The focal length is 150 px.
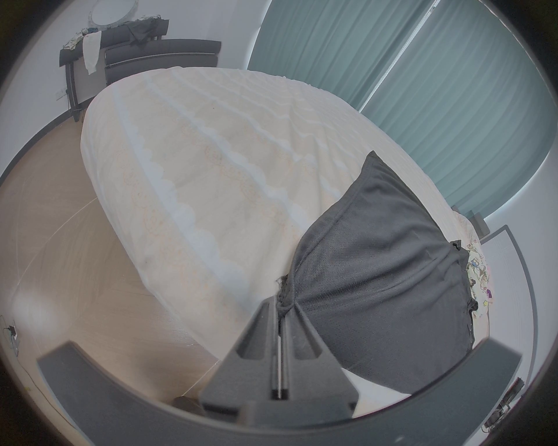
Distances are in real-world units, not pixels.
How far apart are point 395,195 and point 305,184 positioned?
0.197 meters

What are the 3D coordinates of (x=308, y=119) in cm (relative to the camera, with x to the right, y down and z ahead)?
(6.4, -22.6, 28.7)

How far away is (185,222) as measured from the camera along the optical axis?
0.323ft

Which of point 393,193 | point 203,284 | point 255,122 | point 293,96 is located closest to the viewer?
point 203,284

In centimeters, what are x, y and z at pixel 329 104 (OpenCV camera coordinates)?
(21.9, -51.4, 53.5)

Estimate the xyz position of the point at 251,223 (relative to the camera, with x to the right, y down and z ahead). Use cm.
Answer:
(-2.1, 0.1, 11.4)

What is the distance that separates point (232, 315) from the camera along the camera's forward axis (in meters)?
0.083

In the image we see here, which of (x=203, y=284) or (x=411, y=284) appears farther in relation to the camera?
(x=411, y=284)

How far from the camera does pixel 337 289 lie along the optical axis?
10.4 cm

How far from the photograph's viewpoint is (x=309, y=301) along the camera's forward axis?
95 mm

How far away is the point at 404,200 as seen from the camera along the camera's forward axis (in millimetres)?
235

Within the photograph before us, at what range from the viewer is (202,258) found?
9.2cm

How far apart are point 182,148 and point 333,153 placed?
8.87 inches

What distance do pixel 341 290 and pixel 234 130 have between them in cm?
21.1

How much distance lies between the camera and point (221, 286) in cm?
8.8

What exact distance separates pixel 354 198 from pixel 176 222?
0.187 meters

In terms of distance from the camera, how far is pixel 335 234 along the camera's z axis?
130mm

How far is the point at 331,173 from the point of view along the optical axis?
0.646 ft

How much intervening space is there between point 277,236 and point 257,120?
7.77 inches

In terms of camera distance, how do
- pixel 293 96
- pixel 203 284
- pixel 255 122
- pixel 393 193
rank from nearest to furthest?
pixel 203 284
pixel 255 122
pixel 393 193
pixel 293 96

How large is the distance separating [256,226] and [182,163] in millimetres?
91

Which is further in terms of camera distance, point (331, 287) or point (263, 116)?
point (263, 116)
